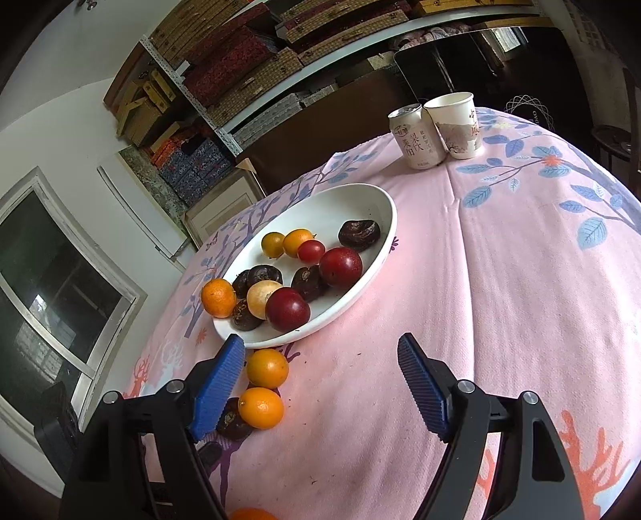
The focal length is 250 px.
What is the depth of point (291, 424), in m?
0.170
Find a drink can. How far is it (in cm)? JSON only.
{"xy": [416, 135], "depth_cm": 27.5}
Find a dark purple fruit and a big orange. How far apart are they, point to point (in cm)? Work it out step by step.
Dark purple fruit: at (233, 424), depth ~ 17.4 cm
Big orange: at (218, 297), depth ~ 25.8 cm
Difference in the image plane ~ 11.1 cm
Depth difference = 25.8 - 17.4 = 8.4 cm
Total distance = sqrt(difference in the image plane**2 + depth difference**2) = sqrt(11.1**2 + 8.4**2) = 13.9 cm
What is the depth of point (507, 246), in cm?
15.7
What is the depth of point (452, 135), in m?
0.251
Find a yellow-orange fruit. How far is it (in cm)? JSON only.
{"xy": [267, 367], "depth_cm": 18.9}
